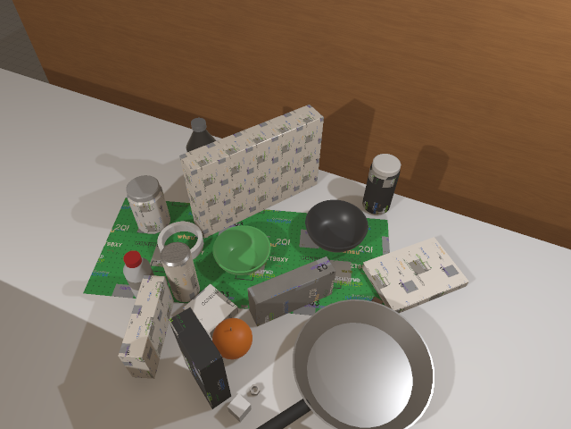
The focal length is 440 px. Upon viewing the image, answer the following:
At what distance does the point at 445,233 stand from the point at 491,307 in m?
0.188

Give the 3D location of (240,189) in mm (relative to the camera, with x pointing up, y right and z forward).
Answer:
(53, -94, 928)

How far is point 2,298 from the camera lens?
0.870 meters

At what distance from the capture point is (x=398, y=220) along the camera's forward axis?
1.014 m

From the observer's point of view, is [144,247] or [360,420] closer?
[360,420]

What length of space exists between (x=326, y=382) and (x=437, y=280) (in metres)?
0.307

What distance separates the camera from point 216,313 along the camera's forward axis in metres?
0.827

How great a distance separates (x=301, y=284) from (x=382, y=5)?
2.025 feet

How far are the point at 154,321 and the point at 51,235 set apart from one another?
1.267 feet

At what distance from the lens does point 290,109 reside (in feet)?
4.116

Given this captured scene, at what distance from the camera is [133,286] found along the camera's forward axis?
830mm

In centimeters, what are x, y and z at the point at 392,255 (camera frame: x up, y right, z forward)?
(-8.5, 22.3, 92.7)

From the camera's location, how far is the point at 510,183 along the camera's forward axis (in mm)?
1127

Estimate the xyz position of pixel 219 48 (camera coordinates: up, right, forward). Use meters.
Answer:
(0.451, -0.181, 1.208)

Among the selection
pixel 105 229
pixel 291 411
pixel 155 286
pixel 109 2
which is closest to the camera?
pixel 291 411

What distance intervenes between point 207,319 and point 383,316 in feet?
1.072

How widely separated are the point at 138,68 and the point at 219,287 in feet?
2.789

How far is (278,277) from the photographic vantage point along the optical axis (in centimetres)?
80.8

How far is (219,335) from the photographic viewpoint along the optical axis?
76.3 cm

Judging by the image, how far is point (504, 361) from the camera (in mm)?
804

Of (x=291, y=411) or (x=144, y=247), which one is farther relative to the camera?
(x=144, y=247)

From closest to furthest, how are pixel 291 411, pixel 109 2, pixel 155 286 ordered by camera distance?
pixel 291 411
pixel 155 286
pixel 109 2
